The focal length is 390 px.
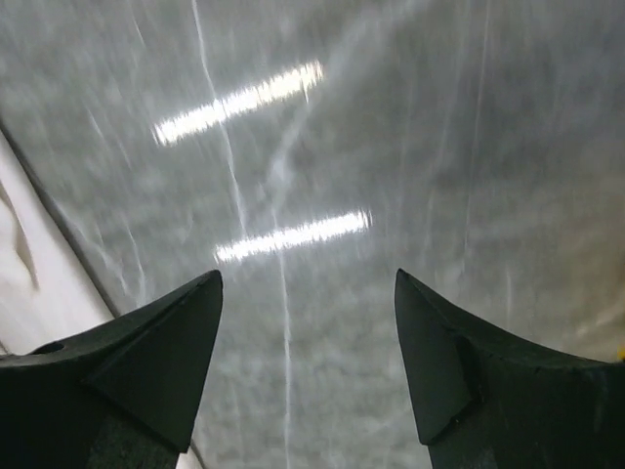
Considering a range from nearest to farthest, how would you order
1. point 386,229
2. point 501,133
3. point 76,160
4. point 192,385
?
point 192,385
point 501,133
point 386,229
point 76,160

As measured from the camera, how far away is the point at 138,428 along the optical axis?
0.082 m

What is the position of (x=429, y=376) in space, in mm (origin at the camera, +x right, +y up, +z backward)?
(28, -38, -100)

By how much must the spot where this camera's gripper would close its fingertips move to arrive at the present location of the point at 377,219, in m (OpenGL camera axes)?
(0.035, 0.025, -0.048)

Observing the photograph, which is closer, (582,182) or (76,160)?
(582,182)

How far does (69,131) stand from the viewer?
0.214 meters

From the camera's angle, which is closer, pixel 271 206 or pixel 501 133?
pixel 501 133

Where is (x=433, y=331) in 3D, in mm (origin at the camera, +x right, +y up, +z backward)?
(28, -25, -96)

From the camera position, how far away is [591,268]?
7.23 inches

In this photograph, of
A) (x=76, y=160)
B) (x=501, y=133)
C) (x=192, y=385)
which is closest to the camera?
(x=192, y=385)

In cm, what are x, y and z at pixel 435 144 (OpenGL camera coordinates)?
(5.2, 4.0, -17.5)

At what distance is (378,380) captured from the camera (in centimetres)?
24.6

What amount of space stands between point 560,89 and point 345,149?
0.092 meters

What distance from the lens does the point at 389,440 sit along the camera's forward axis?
269 millimetres

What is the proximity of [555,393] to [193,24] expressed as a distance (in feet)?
0.631

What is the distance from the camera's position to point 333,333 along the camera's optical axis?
9.33 inches

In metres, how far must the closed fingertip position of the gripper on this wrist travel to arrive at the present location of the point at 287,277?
0.079

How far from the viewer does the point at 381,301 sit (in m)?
0.219

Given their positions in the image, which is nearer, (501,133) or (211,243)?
(501,133)

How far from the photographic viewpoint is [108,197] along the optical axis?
22.9 centimetres

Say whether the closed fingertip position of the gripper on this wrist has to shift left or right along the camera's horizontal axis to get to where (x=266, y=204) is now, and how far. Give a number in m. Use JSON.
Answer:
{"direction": "left", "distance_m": 0.024}

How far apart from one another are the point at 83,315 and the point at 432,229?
252 millimetres

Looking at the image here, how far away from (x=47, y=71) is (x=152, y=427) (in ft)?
0.662

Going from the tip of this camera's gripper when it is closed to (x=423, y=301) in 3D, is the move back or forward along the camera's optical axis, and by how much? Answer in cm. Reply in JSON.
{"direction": "back", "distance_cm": 4.1}

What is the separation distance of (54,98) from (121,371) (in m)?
0.197

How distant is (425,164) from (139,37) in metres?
0.150

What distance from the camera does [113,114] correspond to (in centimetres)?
20.4
